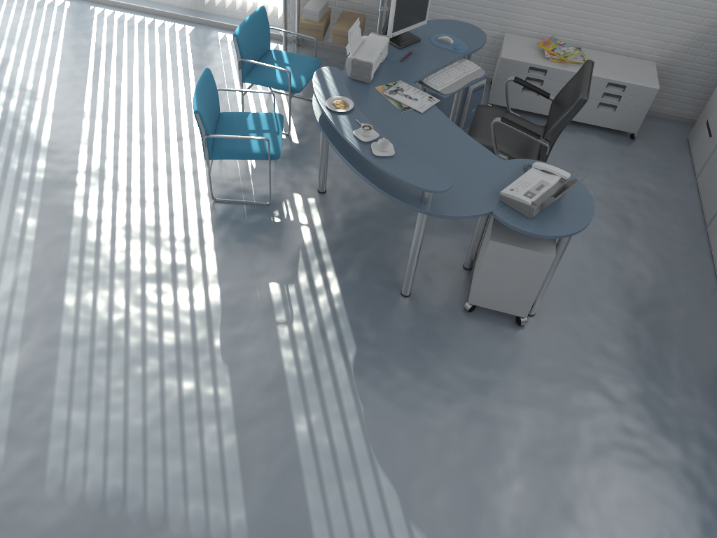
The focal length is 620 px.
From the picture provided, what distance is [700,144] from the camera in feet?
16.1

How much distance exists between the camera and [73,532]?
2.71m

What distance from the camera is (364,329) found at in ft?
11.8

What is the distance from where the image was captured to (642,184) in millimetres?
4731

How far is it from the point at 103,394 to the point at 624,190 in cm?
383

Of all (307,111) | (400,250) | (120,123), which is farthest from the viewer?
(307,111)

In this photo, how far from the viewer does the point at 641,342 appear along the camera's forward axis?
3.70 m

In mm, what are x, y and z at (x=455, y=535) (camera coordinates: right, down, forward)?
(445, 1222, 2848)

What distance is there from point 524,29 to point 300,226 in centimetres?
267

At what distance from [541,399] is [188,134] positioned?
3.13 meters

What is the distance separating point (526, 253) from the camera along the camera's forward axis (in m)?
3.30

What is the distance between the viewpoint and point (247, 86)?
516 centimetres

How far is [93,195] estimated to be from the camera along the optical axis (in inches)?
163

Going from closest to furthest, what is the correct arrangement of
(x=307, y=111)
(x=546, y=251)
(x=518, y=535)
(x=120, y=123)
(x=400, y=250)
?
(x=518, y=535) → (x=546, y=251) → (x=400, y=250) → (x=120, y=123) → (x=307, y=111)

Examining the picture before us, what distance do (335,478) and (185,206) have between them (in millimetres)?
2115

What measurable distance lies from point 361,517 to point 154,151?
9.77 ft

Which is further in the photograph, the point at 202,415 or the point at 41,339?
the point at 41,339

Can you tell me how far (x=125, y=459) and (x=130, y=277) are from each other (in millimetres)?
1162

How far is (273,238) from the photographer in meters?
4.02

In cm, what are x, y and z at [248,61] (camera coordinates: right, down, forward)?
(-78, -147, 441)

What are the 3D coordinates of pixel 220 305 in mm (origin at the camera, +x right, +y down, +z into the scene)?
(-805, 214, 3614)

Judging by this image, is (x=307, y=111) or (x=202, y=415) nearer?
(x=202, y=415)

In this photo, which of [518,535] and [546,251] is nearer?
[518,535]
